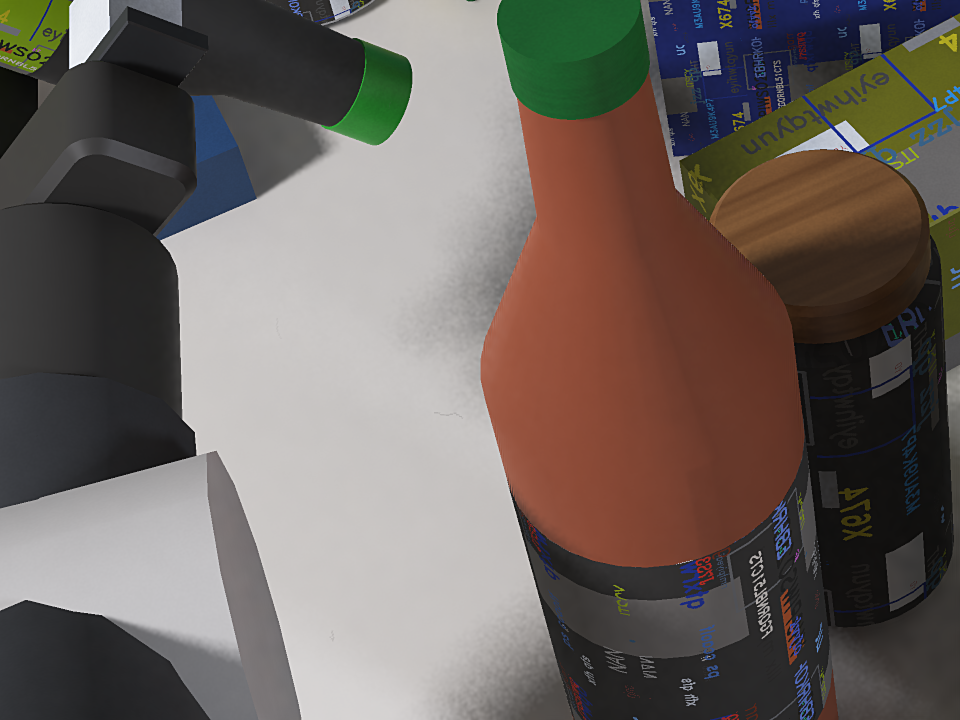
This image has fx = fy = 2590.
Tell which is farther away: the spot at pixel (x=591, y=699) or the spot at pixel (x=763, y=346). The spot at pixel (x=591, y=699)
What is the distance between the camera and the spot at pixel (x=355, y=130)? 80.8 cm
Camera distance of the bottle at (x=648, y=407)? 59.0 cm
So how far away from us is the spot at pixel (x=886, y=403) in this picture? 69.4 cm
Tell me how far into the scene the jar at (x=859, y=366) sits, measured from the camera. 67.8 cm
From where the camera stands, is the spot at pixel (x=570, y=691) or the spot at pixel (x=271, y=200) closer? The spot at pixel (x=570, y=691)
